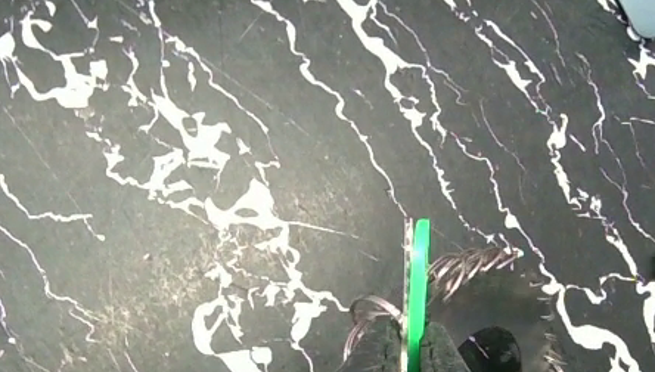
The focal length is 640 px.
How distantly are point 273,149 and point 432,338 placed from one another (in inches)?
6.88

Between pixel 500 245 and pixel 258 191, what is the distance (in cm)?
11.6

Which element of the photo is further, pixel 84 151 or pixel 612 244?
pixel 612 244

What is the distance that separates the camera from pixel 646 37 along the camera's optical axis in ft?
1.192

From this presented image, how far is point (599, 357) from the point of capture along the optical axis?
294mm

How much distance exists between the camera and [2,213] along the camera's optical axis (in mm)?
254

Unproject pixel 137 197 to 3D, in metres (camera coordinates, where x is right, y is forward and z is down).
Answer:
(-0.074, 0.267, 0.005)

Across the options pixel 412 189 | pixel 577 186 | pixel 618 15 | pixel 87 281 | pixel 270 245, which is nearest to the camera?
pixel 87 281

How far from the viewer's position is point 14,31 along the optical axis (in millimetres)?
276

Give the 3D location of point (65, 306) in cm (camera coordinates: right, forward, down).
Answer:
(-9.6, 24.8, 4.5)

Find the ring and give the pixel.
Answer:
[534, 340]

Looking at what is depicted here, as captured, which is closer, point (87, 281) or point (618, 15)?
point (87, 281)

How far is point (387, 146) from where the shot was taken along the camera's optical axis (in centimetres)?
30.0

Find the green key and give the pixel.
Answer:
[416, 284]

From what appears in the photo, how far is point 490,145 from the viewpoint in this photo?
314 millimetres

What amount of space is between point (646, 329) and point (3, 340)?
0.288 meters

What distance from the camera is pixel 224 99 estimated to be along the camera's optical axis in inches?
11.35

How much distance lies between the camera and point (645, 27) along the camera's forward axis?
355mm

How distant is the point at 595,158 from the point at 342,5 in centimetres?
15.2
